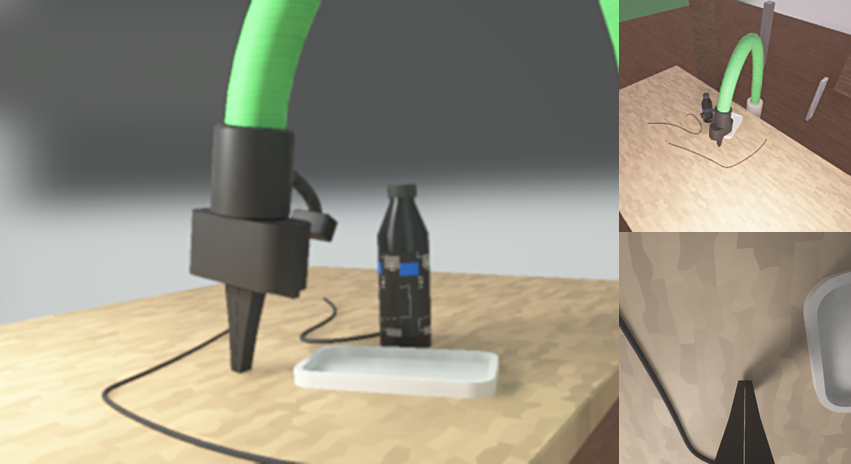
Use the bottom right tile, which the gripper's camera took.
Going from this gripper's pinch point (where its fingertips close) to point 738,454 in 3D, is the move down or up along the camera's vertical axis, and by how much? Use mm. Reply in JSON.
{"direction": "down", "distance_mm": 18}

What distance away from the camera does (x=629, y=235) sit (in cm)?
11.1

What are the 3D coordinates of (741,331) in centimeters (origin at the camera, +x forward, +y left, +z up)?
(12.3, -0.5, 1.2)

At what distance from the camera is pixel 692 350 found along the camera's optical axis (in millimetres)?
139

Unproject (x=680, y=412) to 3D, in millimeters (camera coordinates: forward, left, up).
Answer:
(175, 57, -68)

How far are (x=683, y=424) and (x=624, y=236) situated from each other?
0.567 feet

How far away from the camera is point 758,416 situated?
0.101 meters

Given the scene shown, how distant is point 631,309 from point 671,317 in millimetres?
33

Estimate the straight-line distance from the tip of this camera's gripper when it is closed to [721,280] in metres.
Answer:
0.087

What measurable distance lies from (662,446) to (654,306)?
17.5 centimetres

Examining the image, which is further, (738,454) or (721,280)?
(721,280)

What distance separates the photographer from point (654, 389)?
16.8cm

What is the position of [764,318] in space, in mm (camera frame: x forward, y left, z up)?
(116, -22, 21)

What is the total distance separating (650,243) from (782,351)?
0.383 ft

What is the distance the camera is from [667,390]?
0.165 meters

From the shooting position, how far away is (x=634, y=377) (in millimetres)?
166

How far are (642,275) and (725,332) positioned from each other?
0.231 ft

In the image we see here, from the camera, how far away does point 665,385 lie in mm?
162

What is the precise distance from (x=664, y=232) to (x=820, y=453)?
9.09 inches

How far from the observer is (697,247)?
0.105 metres

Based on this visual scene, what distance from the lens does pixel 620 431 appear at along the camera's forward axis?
21.0cm
